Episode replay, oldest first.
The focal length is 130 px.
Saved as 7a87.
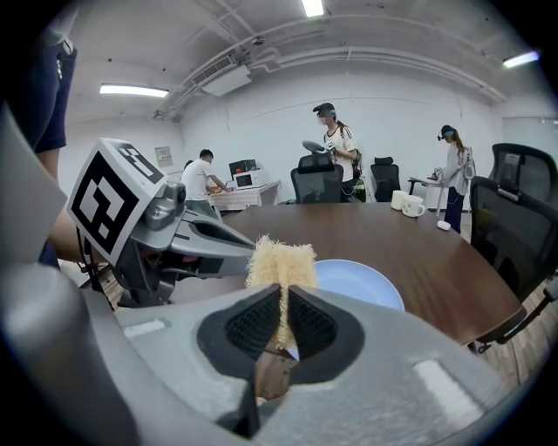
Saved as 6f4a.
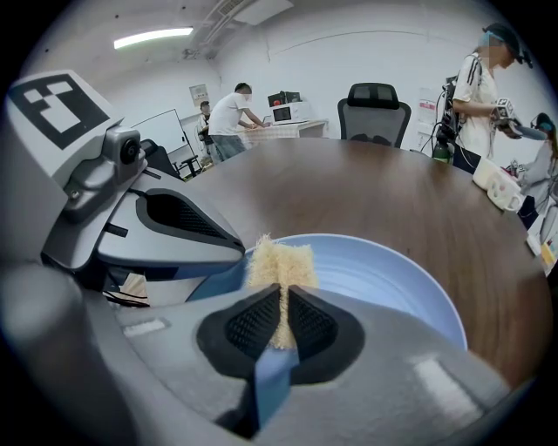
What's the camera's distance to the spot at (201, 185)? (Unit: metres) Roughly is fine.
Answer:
About 0.39 metres.
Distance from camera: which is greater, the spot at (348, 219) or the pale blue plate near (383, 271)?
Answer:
The spot at (348, 219).
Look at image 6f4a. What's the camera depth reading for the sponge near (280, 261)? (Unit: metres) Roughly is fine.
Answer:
About 0.13 metres.
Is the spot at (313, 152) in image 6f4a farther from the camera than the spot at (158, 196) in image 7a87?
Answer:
Yep.
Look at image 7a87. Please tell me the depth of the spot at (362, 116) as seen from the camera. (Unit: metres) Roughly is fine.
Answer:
About 1.93 metres.
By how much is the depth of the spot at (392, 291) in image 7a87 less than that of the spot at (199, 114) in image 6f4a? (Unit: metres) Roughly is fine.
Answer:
2.40 metres.
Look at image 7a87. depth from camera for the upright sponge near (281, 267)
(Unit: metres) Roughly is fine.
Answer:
About 0.12 metres.
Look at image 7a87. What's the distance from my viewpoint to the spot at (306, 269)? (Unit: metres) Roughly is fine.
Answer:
About 0.12 metres.
